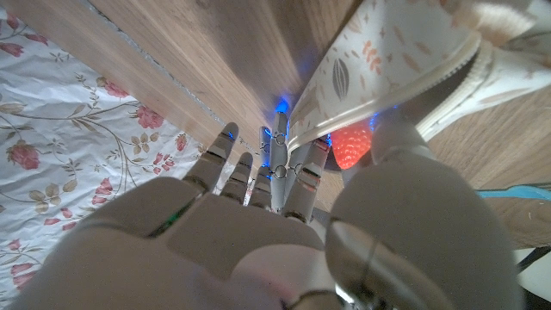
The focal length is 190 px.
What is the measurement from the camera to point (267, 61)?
0.161 m

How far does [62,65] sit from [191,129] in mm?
240

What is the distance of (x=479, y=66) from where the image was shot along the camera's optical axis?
3.04 inches

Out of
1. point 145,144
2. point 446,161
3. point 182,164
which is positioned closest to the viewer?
point 446,161

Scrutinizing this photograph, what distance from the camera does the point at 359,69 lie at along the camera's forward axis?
0.332 feet

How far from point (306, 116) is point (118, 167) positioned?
492 millimetres

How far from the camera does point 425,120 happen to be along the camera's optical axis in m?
0.103

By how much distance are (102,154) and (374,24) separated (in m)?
0.541

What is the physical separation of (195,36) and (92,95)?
1.265 feet

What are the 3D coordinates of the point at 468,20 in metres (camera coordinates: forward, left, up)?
(0.085, -0.083, 0.057)

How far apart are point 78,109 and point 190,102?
0.860ft

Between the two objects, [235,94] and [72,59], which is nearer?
[235,94]

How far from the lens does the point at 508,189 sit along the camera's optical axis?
0.177 m

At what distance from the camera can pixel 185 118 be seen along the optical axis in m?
0.428

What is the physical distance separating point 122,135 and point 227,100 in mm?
347

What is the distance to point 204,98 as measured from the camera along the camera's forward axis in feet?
0.931

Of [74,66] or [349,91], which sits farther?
[74,66]

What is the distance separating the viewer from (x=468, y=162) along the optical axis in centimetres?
16.7

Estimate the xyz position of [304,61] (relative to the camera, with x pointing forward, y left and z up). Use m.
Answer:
(0.145, -0.019, 0.070)

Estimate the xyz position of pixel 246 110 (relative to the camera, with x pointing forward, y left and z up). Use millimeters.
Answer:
(263, 44, 64)

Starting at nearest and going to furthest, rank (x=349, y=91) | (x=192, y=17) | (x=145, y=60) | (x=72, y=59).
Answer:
1. (x=349, y=91)
2. (x=192, y=17)
3. (x=145, y=60)
4. (x=72, y=59)

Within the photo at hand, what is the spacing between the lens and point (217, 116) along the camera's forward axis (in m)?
0.332
